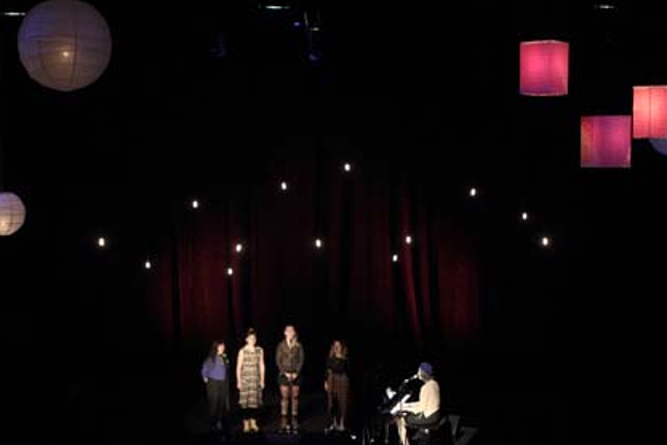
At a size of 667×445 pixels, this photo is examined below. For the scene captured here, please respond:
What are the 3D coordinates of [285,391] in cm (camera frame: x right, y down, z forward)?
(-49, 174, 1270)

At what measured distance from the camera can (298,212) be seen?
1398 centimetres

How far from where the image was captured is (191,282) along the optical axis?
13870mm

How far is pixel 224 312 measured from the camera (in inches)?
548

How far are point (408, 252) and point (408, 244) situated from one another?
9 cm

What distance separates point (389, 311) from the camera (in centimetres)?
1395

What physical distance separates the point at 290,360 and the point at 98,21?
694 centimetres

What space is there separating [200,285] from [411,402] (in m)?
3.44

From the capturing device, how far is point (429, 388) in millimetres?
11409

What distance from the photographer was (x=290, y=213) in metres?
14.0

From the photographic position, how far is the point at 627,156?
10.0 metres

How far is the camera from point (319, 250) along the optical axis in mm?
13987

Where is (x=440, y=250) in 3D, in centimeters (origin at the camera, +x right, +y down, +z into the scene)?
(119, 31, 1387)

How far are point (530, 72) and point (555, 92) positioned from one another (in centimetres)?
26

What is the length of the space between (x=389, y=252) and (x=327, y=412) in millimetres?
1994

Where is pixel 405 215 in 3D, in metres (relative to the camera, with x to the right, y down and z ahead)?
(0.80, -0.08, 13.89)

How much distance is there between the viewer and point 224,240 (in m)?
13.9

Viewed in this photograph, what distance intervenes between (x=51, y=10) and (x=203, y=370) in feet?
22.3
